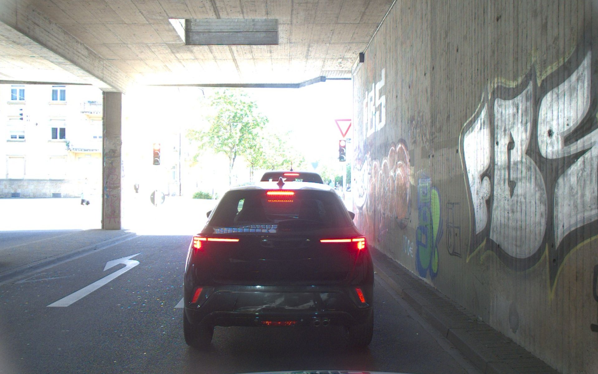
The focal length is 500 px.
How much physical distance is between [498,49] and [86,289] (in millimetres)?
6162

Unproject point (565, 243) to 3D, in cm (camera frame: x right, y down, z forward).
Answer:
(208, 45, 399)

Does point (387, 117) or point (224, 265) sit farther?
point (387, 117)

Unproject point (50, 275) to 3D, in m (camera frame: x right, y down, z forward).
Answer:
(-4.10, 1.42, 8.14)

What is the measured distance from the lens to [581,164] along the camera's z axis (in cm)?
375

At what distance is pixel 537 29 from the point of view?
175 inches

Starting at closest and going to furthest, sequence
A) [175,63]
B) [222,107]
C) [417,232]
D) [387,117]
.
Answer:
[417,232] → [387,117] → [175,63] → [222,107]

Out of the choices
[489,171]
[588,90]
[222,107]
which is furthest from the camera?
[222,107]

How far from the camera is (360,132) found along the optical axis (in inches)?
566

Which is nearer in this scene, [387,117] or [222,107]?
[387,117]

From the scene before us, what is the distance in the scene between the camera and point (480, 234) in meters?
5.66

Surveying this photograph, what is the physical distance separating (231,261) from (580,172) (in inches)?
111

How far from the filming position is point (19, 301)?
654 cm

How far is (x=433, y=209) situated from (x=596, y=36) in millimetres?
4063

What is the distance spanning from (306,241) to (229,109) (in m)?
49.9

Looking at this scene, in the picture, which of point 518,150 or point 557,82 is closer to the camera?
point 557,82

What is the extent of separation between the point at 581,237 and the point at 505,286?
139cm

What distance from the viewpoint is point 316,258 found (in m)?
4.31

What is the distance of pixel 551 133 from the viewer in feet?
13.7

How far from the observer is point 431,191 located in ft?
24.8

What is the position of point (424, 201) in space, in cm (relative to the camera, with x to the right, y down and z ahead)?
(188, 26, 786)

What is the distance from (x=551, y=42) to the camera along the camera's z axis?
4.20 metres

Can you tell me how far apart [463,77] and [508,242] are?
216cm
